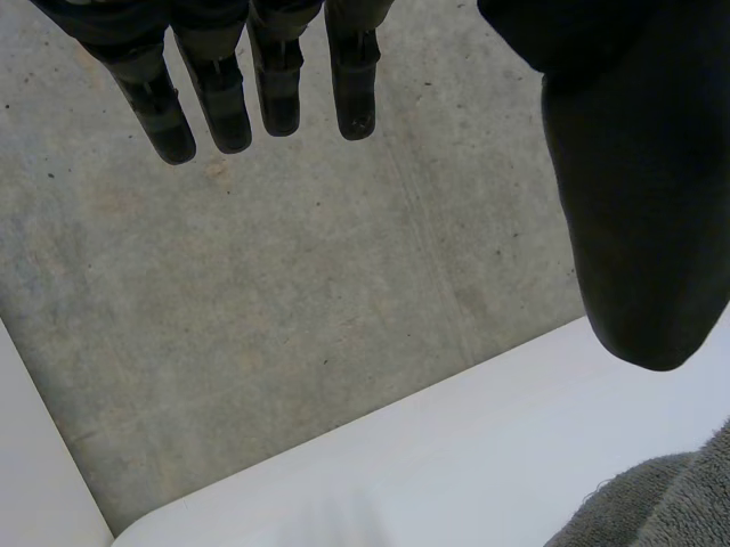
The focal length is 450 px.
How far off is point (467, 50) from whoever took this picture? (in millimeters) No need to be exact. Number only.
658

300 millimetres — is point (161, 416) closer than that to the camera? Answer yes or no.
no

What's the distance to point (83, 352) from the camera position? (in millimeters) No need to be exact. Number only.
594

